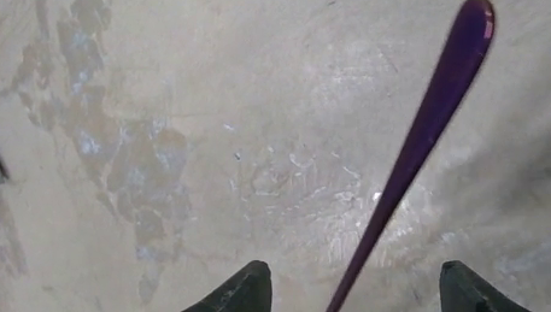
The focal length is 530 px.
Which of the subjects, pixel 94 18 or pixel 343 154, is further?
pixel 94 18

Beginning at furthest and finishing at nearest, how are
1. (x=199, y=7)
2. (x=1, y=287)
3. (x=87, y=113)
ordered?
(x=1, y=287) → (x=87, y=113) → (x=199, y=7)

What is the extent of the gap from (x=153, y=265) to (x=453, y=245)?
0.184 metres

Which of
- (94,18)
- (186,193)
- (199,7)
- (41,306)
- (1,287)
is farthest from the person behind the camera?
(1,287)

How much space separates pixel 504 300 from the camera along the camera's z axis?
0.334 feet

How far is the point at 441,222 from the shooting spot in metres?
0.172

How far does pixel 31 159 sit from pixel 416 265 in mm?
286

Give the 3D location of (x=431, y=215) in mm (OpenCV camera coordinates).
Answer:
(53, 20, 174)

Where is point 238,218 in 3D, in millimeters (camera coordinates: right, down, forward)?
(-16, 29, 244)

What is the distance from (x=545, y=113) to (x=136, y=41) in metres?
0.195

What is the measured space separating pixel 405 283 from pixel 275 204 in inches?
2.65

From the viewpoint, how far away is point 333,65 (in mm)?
193

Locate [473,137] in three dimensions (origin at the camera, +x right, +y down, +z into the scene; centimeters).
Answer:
(6.2, -0.6, 15.9)

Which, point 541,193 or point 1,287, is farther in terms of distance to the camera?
point 1,287

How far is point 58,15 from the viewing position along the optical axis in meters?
0.314

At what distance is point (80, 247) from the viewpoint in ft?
1.164

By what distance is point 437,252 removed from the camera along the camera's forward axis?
0.572 feet

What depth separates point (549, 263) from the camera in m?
0.147

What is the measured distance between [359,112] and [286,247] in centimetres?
7.1

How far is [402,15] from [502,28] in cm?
3.4

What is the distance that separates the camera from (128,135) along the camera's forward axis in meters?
0.291

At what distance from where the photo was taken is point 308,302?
0.223 m

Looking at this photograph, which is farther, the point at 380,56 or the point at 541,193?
the point at 380,56
